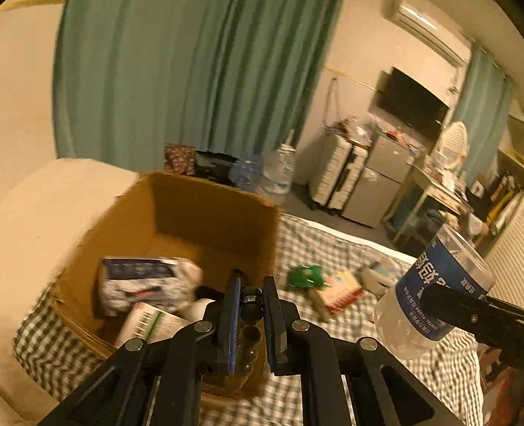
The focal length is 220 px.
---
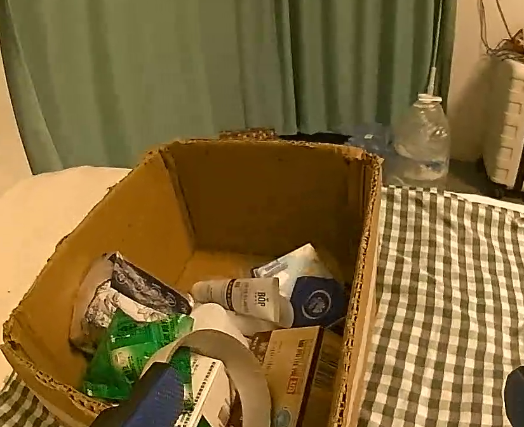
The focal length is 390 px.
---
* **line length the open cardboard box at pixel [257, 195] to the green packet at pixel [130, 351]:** 0.21 metres
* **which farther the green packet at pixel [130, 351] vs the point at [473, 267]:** the point at [473, 267]
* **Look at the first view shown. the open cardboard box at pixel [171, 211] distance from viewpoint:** 0.36 metres
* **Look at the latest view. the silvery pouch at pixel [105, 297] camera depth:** 0.29 metres
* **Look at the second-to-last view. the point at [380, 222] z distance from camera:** 2.03 metres
